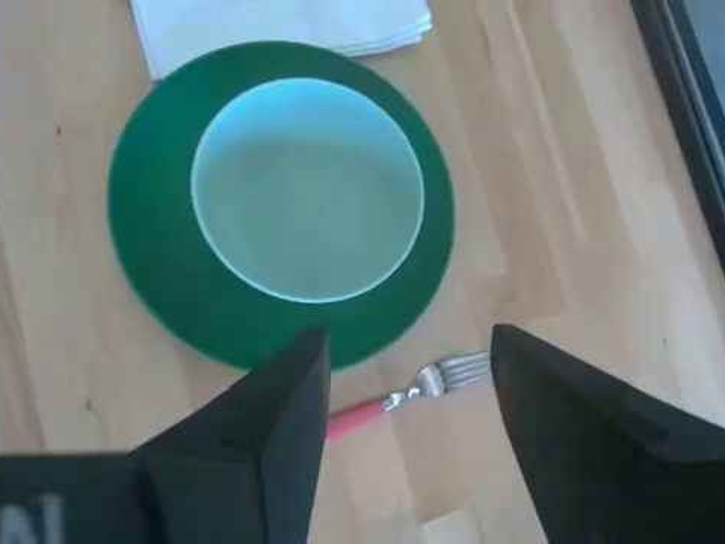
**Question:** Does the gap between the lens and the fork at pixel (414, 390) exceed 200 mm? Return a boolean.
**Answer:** True

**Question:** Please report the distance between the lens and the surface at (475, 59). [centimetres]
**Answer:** Roughly 46.8 cm.

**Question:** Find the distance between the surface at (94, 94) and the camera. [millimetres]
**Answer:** Roughly 371 mm.

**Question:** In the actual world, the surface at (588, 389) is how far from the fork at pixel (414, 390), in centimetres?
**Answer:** Roughly 33.1 cm.

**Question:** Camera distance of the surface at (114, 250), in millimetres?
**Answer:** Roughly 356 mm.

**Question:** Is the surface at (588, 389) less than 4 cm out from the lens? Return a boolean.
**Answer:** False

